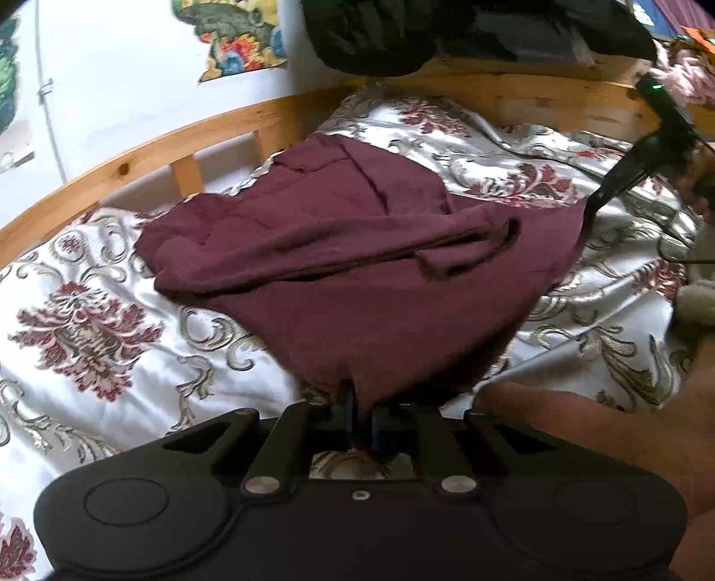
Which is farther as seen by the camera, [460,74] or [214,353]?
[460,74]

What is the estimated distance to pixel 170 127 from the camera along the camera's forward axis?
0.492 m

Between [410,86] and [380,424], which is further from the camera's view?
[410,86]

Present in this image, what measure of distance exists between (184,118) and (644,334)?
2.450 feet

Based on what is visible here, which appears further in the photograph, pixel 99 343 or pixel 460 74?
pixel 460 74

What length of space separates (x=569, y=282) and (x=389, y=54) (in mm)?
481

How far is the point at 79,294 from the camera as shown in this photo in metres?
0.286

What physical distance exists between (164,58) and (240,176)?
1.034ft

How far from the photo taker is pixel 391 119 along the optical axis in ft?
1.853

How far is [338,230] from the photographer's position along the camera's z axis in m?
0.326

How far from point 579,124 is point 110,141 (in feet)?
2.974

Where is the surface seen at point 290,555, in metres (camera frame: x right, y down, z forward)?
(-0.011, 0.038, 0.041)

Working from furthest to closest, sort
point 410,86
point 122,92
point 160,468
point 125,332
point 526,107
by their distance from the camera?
1. point 410,86
2. point 526,107
3. point 122,92
4. point 125,332
5. point 160,468

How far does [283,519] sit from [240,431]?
37mm

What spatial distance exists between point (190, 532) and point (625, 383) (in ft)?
0.764

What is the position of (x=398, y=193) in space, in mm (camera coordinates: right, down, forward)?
(53, -159, 436)

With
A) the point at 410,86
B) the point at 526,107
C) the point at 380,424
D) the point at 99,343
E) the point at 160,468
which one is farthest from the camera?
the point at 410,86

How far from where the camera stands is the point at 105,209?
15.74 inches

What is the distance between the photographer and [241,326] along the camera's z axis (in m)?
0.296

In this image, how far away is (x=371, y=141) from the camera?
0.558m

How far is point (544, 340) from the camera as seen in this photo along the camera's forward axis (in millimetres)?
233

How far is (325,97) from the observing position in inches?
25.96

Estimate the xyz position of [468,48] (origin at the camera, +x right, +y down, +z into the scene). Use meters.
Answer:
(0.221, -0.533, 0.500)
